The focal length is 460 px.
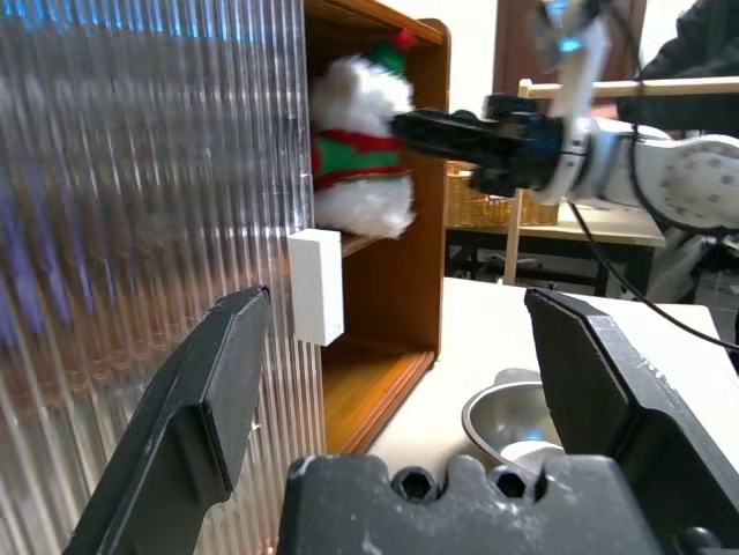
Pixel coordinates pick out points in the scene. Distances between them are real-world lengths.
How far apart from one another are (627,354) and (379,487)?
48mm

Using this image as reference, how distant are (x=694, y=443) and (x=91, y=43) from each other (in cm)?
16.4

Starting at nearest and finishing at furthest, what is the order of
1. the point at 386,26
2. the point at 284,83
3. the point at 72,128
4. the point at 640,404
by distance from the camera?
the point at 640,404 → the point at 72,128 → the point at 284,83 → the point at 386,26

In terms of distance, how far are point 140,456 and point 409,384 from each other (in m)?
0.381

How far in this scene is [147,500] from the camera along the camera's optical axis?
60mm

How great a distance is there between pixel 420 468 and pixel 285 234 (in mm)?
166

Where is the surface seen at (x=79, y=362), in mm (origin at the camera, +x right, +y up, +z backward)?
(-86, -24, -133)

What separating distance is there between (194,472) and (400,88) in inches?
11.69

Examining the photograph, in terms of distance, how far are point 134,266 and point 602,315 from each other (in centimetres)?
13.6

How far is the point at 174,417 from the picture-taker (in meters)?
0.066

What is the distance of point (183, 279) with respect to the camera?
166 millimetres

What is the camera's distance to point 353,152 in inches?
12.39

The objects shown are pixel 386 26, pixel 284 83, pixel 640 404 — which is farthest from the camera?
pixel 386 26

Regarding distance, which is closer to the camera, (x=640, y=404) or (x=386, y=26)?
(x=640, y=404)

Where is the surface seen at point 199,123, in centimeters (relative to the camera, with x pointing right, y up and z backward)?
(-6.3, 5.7, -16.6)

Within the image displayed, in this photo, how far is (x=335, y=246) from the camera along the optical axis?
8.53 inches

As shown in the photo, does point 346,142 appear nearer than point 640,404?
No

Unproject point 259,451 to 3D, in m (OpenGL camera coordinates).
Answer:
(-0.052, -0.081, -0.215)

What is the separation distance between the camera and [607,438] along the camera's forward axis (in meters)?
0.072

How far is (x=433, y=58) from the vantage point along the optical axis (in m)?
0.365

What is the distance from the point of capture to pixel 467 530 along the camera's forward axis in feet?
0.183

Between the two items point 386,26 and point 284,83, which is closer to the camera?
point 284,83

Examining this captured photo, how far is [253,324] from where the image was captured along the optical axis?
0.095 meters
